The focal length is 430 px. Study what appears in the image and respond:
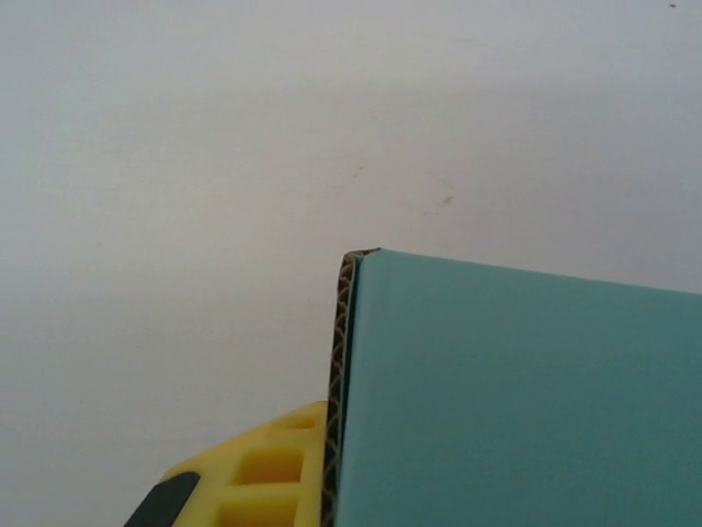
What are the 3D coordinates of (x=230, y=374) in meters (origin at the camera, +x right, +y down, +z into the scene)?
(-0.039, 0.037, 0.144)

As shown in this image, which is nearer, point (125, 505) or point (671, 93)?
point (125, 505)

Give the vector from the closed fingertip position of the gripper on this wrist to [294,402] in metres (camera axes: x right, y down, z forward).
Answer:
(-0.019, 0.010, 0.046)

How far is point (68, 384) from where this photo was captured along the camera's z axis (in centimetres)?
14.5

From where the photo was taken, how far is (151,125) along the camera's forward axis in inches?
7.74

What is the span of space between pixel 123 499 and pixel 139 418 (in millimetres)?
23

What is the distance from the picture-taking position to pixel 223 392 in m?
0.142

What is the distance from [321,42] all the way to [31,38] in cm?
15.9

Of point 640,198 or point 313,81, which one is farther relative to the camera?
point 313,81

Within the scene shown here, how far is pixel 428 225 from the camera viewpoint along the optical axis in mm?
166

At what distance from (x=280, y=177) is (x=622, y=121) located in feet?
0.489

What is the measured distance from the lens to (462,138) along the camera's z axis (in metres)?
0.184

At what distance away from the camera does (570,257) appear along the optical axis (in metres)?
0.157

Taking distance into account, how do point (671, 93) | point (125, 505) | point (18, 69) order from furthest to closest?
point (18, 69), point (671, 93), point (125, 505)

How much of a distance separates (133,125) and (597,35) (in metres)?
0.226

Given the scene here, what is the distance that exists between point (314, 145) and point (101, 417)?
13.0 cm

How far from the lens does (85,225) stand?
17.4cm

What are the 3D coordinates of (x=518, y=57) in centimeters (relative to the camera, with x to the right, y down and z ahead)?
(8.2, -9.8, 20.4)

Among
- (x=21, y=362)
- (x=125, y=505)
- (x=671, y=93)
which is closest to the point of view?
(x=125, y=505)

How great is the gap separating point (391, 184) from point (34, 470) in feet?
0.513

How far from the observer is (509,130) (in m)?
0.185

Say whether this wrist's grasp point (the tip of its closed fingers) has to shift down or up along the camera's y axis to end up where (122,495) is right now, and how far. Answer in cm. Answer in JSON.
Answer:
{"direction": "down", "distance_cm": 3.6}

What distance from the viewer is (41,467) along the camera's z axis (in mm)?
134

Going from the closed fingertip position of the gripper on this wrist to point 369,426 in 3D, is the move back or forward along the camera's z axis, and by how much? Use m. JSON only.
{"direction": "back", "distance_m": 0.036}

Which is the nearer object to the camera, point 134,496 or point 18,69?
point 134,496

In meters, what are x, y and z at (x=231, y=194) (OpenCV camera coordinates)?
(-0.047, -0.028, 0.177)

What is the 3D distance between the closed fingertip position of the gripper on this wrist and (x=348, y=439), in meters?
0.038
